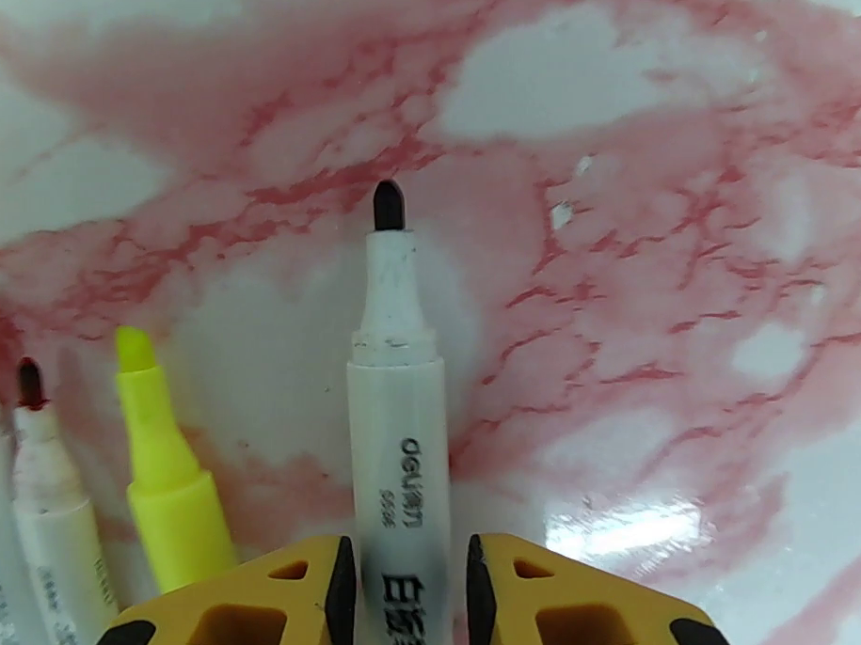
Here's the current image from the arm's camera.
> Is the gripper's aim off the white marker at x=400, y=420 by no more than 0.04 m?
yes
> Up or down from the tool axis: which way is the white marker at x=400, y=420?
The gripper should go up.
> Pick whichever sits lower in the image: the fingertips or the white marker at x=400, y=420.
The fingertips are lower in the image.
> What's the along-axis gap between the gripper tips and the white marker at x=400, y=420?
The white marker at x=400, y=420 is 0.6 cm ahead.
